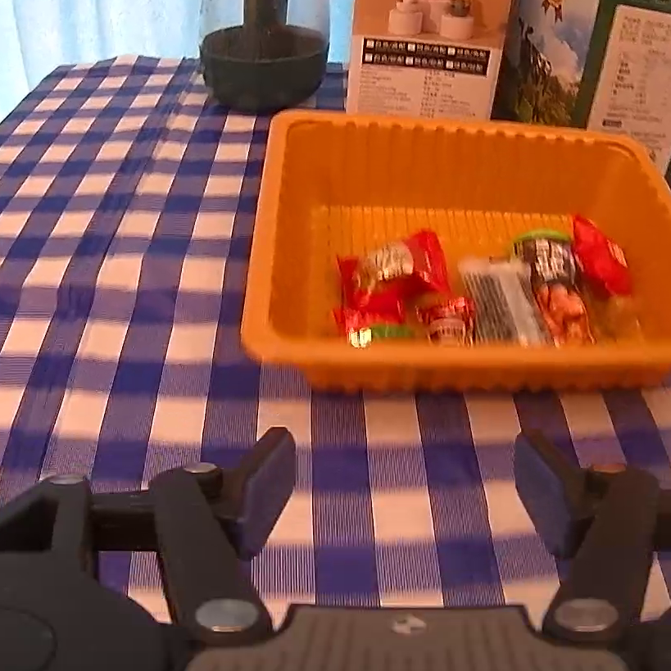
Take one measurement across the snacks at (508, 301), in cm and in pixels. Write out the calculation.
Physical span ≈ 3.6 cm
Edge pixels: (473, 310), (530, 296)
Span in the image = √((530 - 473)² + (310 - 296)²) = 59 px
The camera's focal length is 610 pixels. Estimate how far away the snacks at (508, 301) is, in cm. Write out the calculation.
Depth = focal length × physical span / span in the image = 610 × 3.6 / 59 = 37.2 cm
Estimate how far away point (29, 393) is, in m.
0.294
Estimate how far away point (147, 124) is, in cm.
52.2
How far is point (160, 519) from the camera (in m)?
0.080
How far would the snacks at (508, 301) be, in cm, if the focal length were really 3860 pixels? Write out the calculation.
Depth = focal length × physical span / span in the image = 3860 × 3.6 / 59 = 235.5 cm
